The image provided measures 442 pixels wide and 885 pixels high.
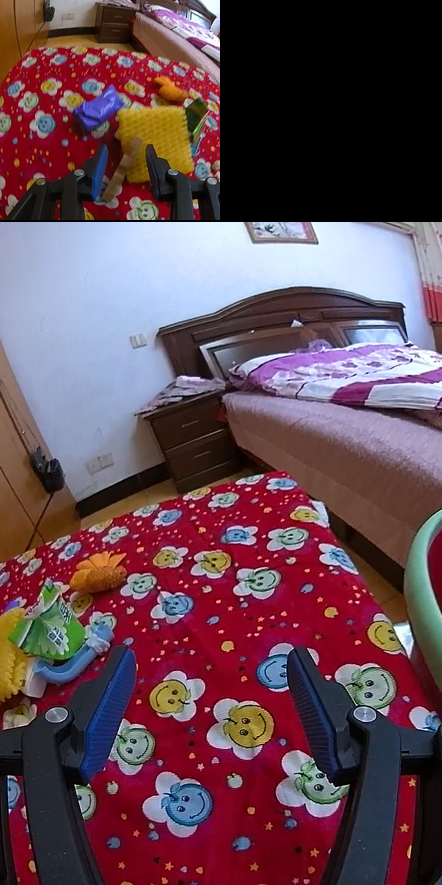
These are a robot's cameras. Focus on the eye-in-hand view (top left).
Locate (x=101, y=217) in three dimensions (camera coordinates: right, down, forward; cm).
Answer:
(-1.3, 11.0, 10.3)

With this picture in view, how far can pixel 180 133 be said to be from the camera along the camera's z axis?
12.2 cm

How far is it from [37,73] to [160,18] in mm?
1458

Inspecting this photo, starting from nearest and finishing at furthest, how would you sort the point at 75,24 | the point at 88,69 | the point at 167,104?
1. the point at 167,104
2. the point at 88,69
3. the point at 75,24

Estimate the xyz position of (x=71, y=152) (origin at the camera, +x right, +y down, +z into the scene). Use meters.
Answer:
(-0.046, 0.050, 0.146)

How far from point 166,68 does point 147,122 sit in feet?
0.723

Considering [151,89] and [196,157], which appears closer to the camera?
[196,157]

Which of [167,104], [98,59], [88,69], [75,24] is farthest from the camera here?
[75,24]

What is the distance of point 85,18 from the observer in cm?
145.8

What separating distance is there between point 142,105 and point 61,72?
0.526 feet

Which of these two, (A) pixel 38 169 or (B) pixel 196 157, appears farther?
(B) pixel 196 157

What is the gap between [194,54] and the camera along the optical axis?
0.736 m

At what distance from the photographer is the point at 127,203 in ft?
0.379

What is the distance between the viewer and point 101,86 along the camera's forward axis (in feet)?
0.721

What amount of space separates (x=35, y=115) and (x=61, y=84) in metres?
0.071

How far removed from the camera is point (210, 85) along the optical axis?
28.9 centimetres

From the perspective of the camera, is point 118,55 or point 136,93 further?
point 118,55

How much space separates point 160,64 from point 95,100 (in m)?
0.217

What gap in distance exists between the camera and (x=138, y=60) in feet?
0.959

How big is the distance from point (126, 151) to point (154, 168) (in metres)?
0.051

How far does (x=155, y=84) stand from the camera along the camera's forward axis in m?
0.243

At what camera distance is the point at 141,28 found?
1.216 metres

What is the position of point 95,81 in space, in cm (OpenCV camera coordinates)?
(-2.6, -5.1, 22.7)
